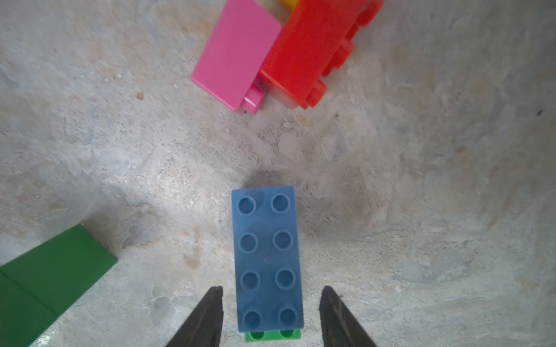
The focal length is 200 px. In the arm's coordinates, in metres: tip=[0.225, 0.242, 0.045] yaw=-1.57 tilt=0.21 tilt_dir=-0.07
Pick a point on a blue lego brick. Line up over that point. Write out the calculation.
Blue lego brick: at (269, 297)
Where the gripper would land: (271, 294)
Gap right in the image ≈ -0.001 m
Gap up in the image ≈ 0.005 m
Image right, in the arm's axes = (cos(yaw), sin(yaw)) = (cos(-1.57), sin(-1.57)) = (0.001, -1.000)
Image up, in the arm's axes = (-sin(yaw), cos(yaw)) = (1.000, 0.001)
Move = gap right × image right + gap up × image up = -0.001 × (0.001, -1.000) + 0.005 × (1.000, 0.001) = (0.005, 0.001) m
New position = tip + move = (0.225, 0.242) + (0.005, 0.001) = (0.230, 0.243) m
Distance to move = √(0.005² + 0.001²) = 0.005 m
Lined up to begin with (within 0.02 m)? 0.005 < 0.02, so yes
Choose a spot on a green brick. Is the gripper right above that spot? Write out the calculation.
Green brick: at (284, 334)
Where the gripper would land: (271, 294)
Gap right in the image ≈ 0.007 m
Gap up in the image ≈ -0.017 m
Image right, in the arm's axes = (cos(yaw), sin(yaw)) = (cos(-1.57), sin(-1.57)) = (0.001, -1.000)
Image up, in the arm's axes = (-sin(yaw), cos(yaw)) = (1.000, 0.001)
Move = gap right × image right + gap up × image up = 0.007 × (0.001, -1.000) + (-0.017) × (1.000, 0.001) = (-0.017, -0.007) m
New position = tip + move = (0.225, 0.242) + (-0.017, -0.007) = (0.208, 0.235) m
Distance to move = √((-0.017)² + (-0.007)²) = 0.018 m
Lined up (within 0.02 m)? 0.018 < 0.02, so yes
